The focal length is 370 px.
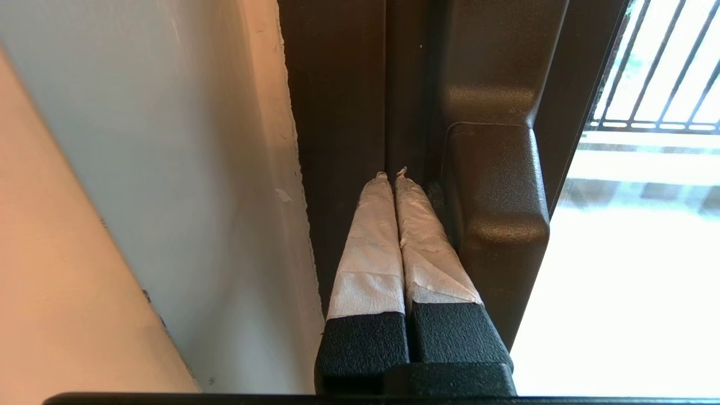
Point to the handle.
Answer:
(494, 197)

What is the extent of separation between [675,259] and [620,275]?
0.836ft

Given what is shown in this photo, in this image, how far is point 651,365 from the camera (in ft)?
3.788

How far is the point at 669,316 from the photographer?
128.0 centimetres

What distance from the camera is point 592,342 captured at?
1222mm

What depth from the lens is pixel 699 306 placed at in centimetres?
130.3

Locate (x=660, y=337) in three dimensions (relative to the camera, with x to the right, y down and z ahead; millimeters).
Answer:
(1019, 435, 1223)

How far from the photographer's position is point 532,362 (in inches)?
47.58

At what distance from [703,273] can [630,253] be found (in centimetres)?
24.1

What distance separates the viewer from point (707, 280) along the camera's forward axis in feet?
4.521

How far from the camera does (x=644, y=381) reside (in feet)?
3.673

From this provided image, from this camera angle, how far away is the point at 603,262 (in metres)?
1.470

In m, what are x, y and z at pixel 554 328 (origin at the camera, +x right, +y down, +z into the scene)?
(0.684, 0.420, 1.272)
